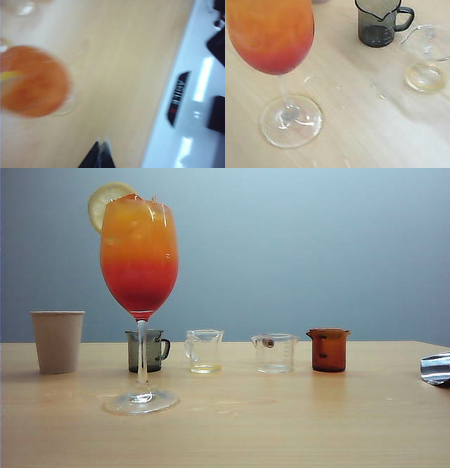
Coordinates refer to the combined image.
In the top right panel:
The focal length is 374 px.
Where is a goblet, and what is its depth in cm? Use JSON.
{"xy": [269, 15], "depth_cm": 28.8}
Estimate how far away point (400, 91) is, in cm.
46.0
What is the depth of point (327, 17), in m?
0.57
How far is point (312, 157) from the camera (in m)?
0.41
